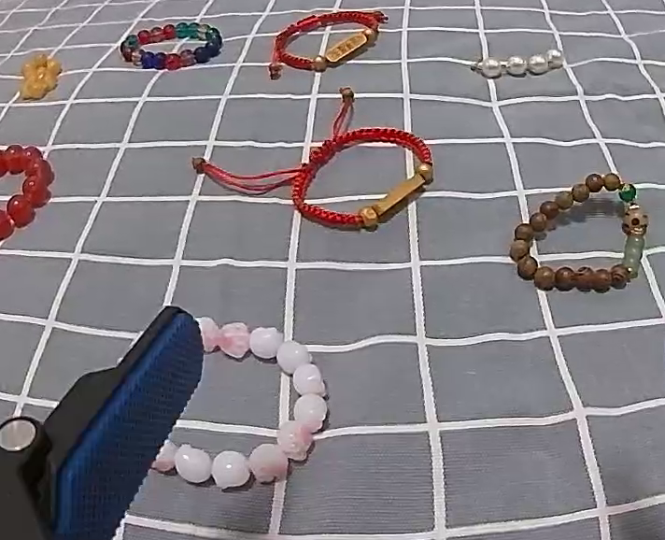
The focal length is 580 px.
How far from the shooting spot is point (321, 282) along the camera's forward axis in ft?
0.747

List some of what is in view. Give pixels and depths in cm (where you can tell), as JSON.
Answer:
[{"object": "brown wooden bead bracelet", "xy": [580, 234]}, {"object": "gold bar", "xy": [398, 196], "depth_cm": 24.5}, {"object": "pale pink beaded bracelet", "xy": [263, 410]}]

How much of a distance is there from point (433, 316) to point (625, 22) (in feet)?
0.898

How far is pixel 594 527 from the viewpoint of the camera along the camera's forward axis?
15.1cm

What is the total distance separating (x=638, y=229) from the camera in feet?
0.737

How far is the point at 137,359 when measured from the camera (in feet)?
0.322

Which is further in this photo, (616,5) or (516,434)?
(616,5)

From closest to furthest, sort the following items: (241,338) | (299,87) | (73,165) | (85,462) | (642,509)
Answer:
1. (85,462)
2. (642,509)
3. (241,338)
4. (73,165)
5. (299,87)

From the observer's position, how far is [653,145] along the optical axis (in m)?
0.259

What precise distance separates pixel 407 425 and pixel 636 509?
0.258ft

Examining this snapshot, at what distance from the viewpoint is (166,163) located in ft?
0.907

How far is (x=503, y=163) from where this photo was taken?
26.1 cm

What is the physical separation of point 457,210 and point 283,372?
104 mm

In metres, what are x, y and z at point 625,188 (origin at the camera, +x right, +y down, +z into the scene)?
(0.127, -0.033, 0.226)

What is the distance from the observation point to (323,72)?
0.317m

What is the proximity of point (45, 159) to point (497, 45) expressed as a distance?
0.277m

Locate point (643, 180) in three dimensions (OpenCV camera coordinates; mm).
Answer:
(149, -39, 245)
